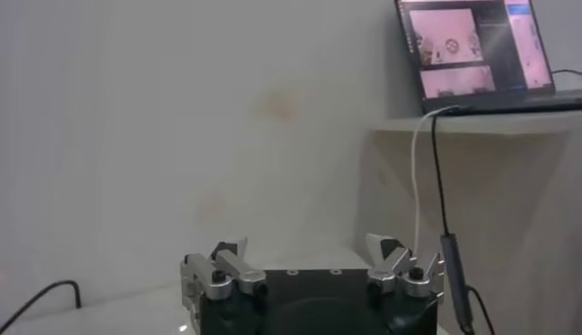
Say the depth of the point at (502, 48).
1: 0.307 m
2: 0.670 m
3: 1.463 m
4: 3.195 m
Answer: 2
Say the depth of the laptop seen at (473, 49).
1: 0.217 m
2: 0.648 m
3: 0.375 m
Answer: 2
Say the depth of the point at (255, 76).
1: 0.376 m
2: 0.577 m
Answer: 2
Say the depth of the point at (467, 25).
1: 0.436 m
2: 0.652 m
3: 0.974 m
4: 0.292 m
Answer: 2
